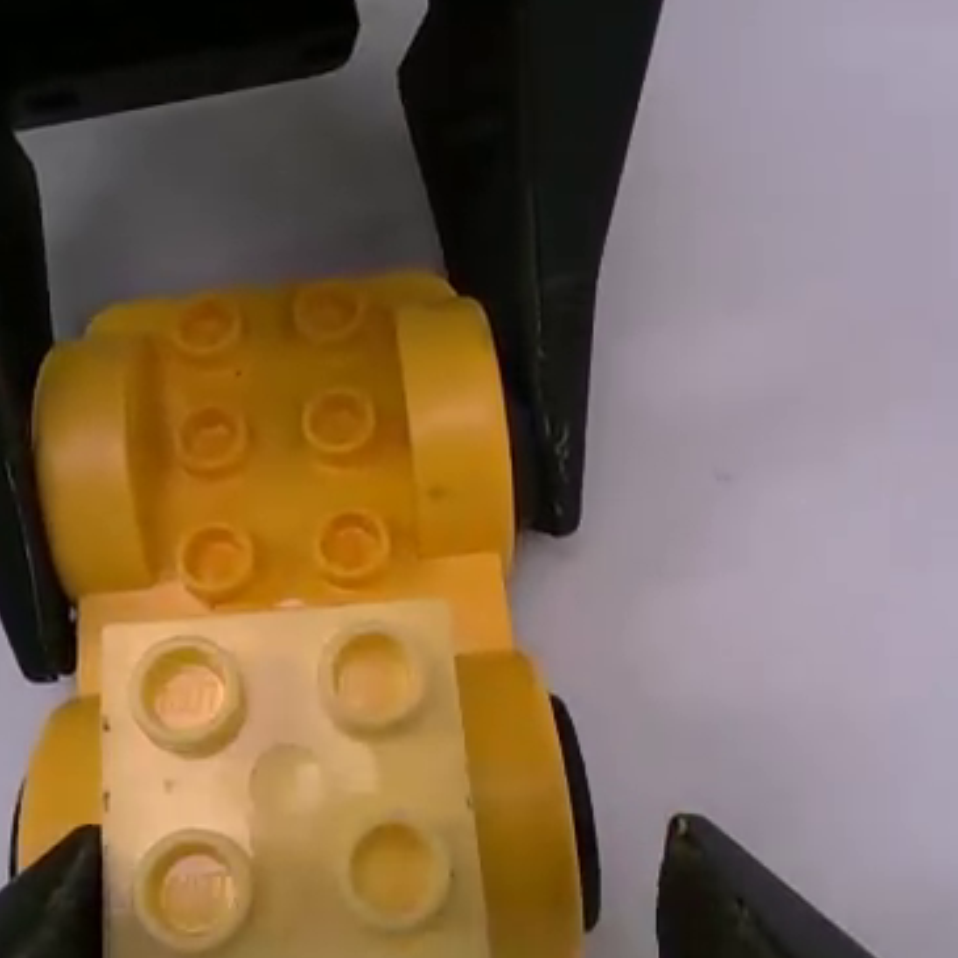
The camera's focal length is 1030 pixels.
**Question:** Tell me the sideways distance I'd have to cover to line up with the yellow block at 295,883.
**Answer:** 0.3 inches left

